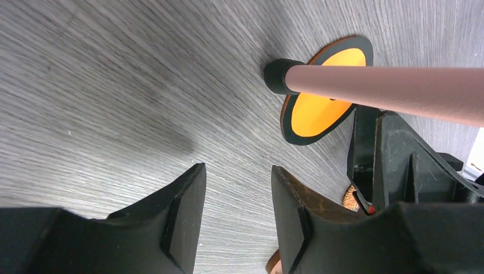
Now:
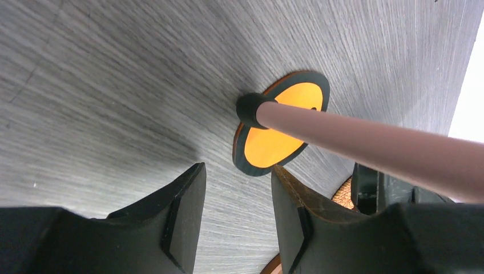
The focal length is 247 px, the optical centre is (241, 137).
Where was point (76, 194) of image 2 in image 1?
[105, 147]
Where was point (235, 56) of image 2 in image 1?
[267, 17]
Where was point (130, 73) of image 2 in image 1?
[164, 25]
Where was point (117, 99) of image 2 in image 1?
[150, 52]
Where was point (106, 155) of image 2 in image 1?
[136, 110]
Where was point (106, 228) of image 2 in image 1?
on the gripper
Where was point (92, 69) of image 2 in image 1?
[129, 17]
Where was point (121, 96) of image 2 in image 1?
[154, 49]
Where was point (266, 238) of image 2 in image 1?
hidden
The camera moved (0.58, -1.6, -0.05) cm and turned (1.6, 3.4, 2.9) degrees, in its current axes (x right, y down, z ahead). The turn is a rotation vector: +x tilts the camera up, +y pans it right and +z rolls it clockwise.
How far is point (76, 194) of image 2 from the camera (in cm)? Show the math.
Same point in image 1: (105, 147)
Lens distortion: small
Corrected for the turn = (105, 147) rotated by (-1.6, -3.4, -2.9) degrees = (86, 162)
Shift in y = 162 − 194 = -32 px
Pixels from centre = 162 − 137 = 25 px
Depth = (focal length × move down − pixels from centre × move ahead) ÷ shift = (247 × (-1.6) − 25 × (-0.05)) ÷ (-32) = (-395.2 − (-1.25)) ÷ (-32) = -393.95 ÷ (-32) = 12.3 cm
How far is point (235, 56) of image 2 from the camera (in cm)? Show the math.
Same point in image 1: (267, 17)
Lens distortion: small
Corrected for the turn = (267, 17) rotated by (-1.6, -3.4, -2.9) degrees = (246, 25)
Shift in y = 25 − 56 = -31 px
Pixels from centre = 25 − 137 = -112 px
Depth = (focal length × move down − pixels from centre × move ahead) ÷ shift = (247 × (-1.6) − (-112) × (-0.05)) ÷ (-31) = (-395.2 − 5.6) ÷ (-31) = -400.8 ÷ (-31) = 12.9 cm
